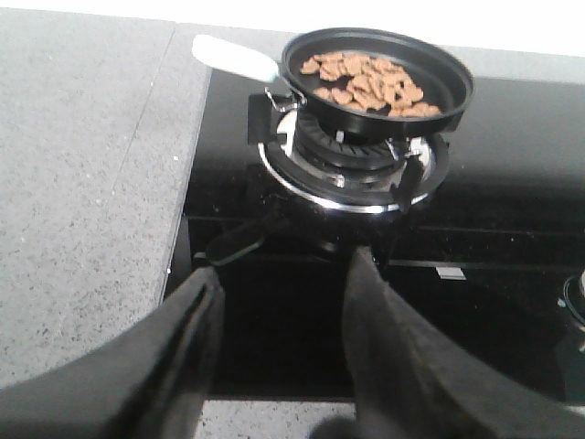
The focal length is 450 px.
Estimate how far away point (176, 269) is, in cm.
32.1
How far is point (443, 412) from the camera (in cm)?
6.8
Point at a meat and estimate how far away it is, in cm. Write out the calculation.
Position in the image: (378, 84)
Edge pixels: (301, 69), (423, 95)
Size in pixels = √((423 - 301)² + (95 - 69)²) = 125 px
True size ≈ 11.3 cm
Distance = focal length × true size / size in pixels = 450 × 11.3 / 125 = 40.7 cm
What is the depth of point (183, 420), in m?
0.086
